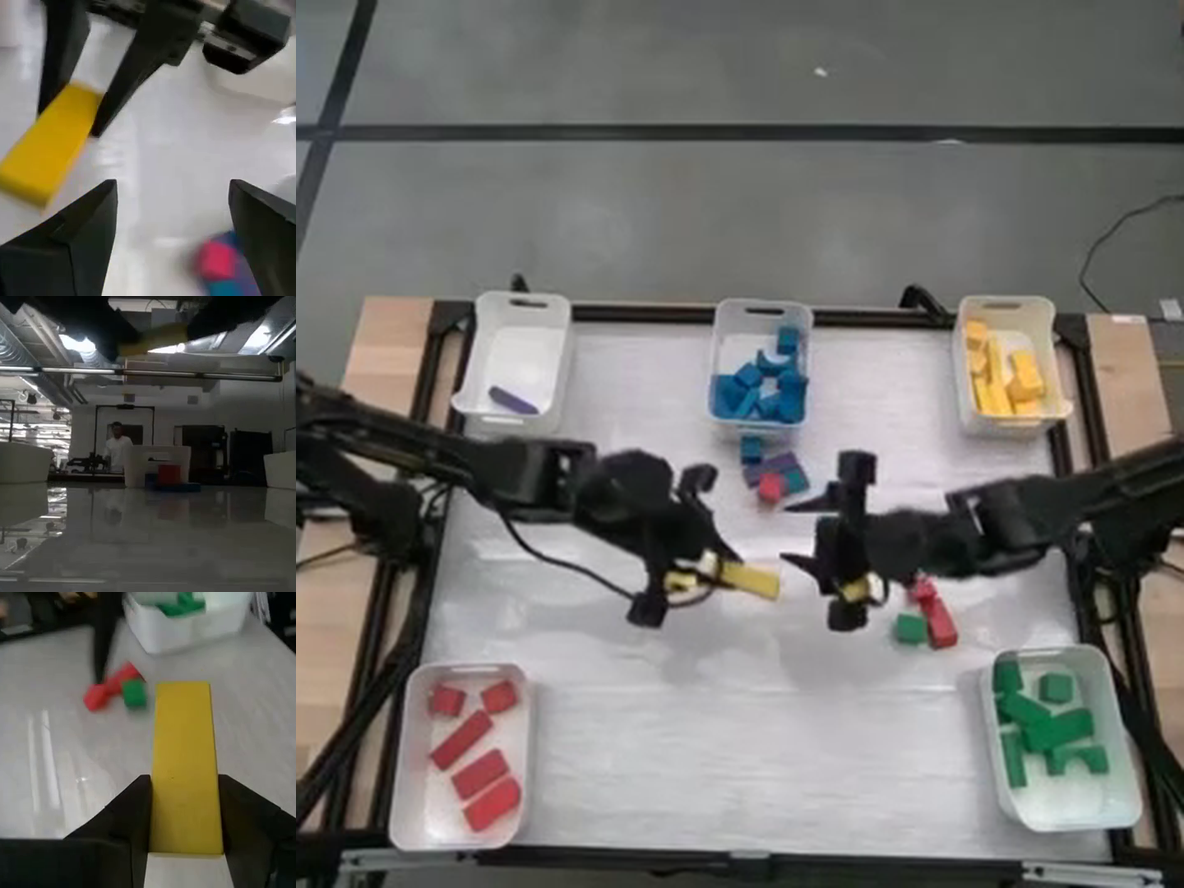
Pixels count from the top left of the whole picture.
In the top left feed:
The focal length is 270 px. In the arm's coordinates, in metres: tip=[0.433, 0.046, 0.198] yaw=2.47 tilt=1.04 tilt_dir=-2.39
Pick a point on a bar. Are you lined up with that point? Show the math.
Bar: at (50, 154)
Spot straight below the gripper: (101, 286)
Error right in the image ≈ -0.051 m
Error up in the image ≈ 0.019 m
Image right, in the arm's axes = (cos(yaw), sin(yaw)) = (cos(2.47), sin(2.47)) = (-0.783, 0.622)
Image up, in the arm's axes = (-sin(yaw), cos(yaw)) = (-0.622, -0.783)
Move = error right * image right + error up * image up = -0.051 * (-0.783, 0.622) + 0.019 * (-0.622, -0.783) = (0.028, -0.047) m
Target = tip + move = (0.433, 0.046) + (0.028, -0.047) = (0.461, -0.001) m
Length of the move = sqrt(0.028^2 + (-0.047)^2) = 0.055 m
Lined up (within 0.02 m)? 0.055 >= 0.02, so no
